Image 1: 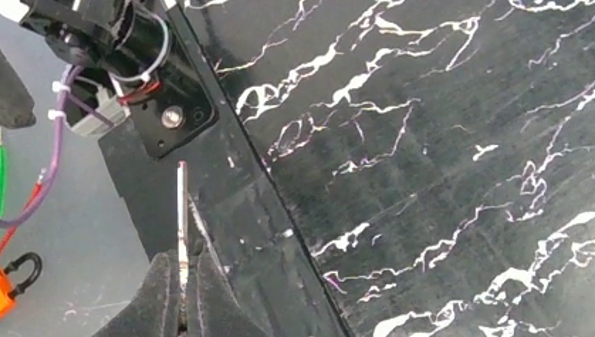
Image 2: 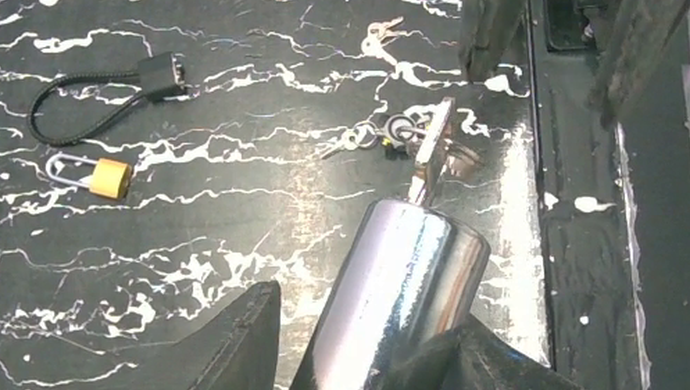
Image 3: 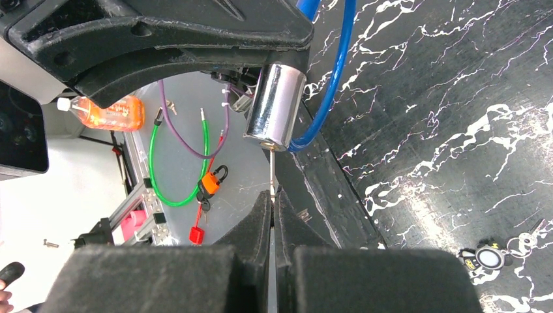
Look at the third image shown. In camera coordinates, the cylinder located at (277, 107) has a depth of 5 inches.
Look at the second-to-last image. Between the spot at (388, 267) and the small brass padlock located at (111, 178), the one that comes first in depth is the spot at (388, 267).
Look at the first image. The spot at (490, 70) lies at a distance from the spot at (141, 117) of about 11 inches.
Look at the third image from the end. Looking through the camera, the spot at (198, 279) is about 5 inches away.
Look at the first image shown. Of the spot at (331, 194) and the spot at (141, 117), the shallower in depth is the spot at (331, 194).
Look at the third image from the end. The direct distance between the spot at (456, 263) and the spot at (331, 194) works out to 4 inches.
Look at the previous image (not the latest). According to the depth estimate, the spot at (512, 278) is 18 inches from the camera.
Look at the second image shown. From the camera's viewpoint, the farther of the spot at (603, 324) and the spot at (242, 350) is the spot at (603, 324).
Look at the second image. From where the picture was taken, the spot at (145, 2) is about 21 inches away.
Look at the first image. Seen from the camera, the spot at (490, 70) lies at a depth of 17 inches.
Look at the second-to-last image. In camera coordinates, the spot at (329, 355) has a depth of 4 inches.
